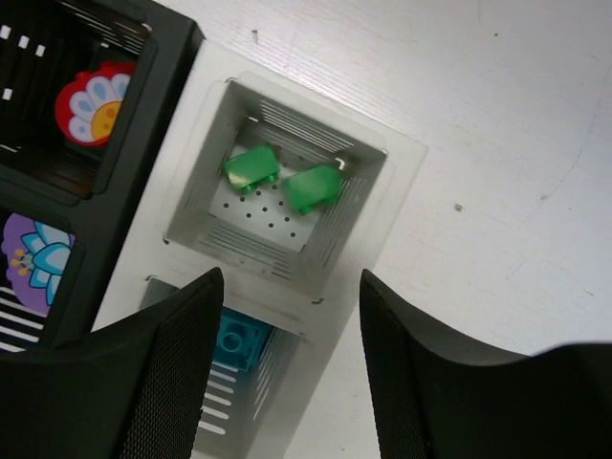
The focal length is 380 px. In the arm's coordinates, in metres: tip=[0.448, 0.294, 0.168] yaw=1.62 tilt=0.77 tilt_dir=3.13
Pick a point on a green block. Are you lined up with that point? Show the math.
Green block: pixel (316, 185)
Going straight down, the gripper lands at: (288, 237)
Error right in the image ≈ 0.018 m
Error up in the image ≈ 0.037 m
Image right, in the arm's axes = (cos(yaw), sin(yaw)) = (cos(1.62), sin(1.62)) = (-0.049, 0.999)
Image up, in the arm's axes = (-sin(yaw), cos(yaw)) = (-0.999, -0.049)
Move = error right × image right + error up × image up = 0.018 × (-0.049, 0.999) + 0.037 × (-0.999, -0.049) = (-0.038, 0.016) m
Target = tip + move = (0.448, 0.294) + (-0.038, 0.016) = (0.410, 0.310) m
Length of the move = √((-0.038)² + 0.016²) = 0.041 m
Lined up (within 0.02 m)? 0.041 ≥ 0.02, so no
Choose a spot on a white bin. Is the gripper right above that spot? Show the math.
White bin: pixel (309, 291)
Going straight down, the gripper lands at: (288, 237)
Error right in the image ≈ 0.009 m
Error up in the image ≈ -0.014 m
Image right, in the arm's axes = (cos(yaw), sin(yaw)) = (cos(1.62), sin(1.62)) = (-0.049, 0.999)
Image up, in the arm's axes = (-sin(yaw), cos(yaw)) = (-0.999, -0.049)
Move = error right × image right + error up × image up = 0.009 × (-0.049, 0.999) + (-0.014) × (-0.999, -0.049) = (0.014, 0.010) m
Target = tip + move = (0.448, 0.294) + (0.014, 0.010) = (0.462, 0.304) m
Length of the move = √(0.014² + 0.010²) = 0.017 m
Lined up (within 0.02 m)? 0.017 < 0.02, so yes
